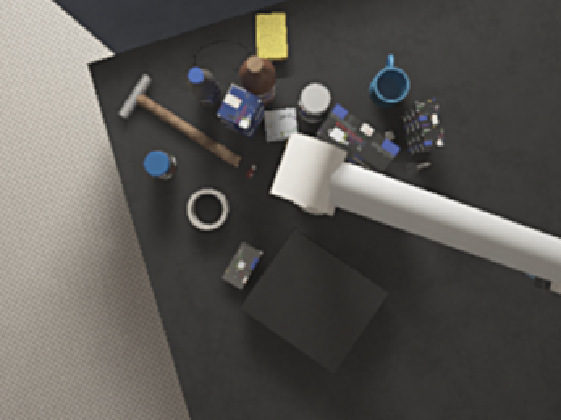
The estimated depth of the box @ (241, 265) from the camera is 1.5 metres.
The camera is separated from the jar @ (314, 102) by 1.4 metres.
Along the camera's viewing axis, the mug @ (388, 86) is 1.6 metres out.
Judging by eye, the point at (238, 160) is 1.5 metres from the camera.
